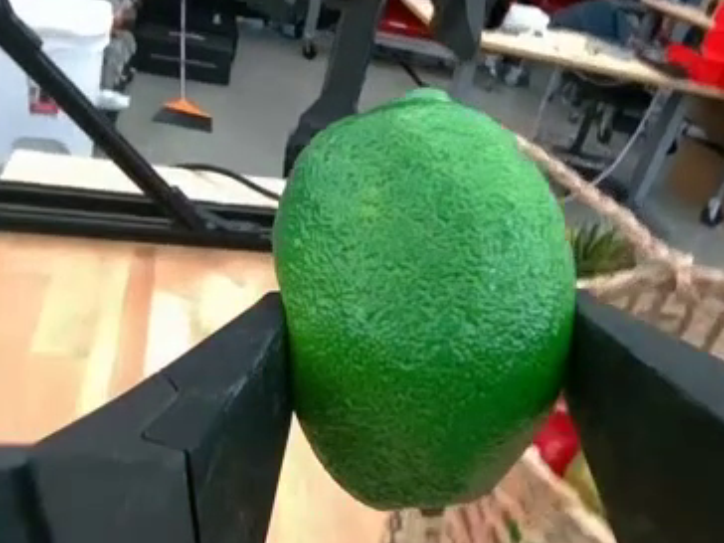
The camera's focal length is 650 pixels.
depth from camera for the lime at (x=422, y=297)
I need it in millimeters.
approx. 87 mm
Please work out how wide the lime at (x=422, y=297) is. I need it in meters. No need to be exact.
approx. 0.04 m
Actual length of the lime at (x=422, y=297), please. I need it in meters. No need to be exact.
approx. 0.06 m
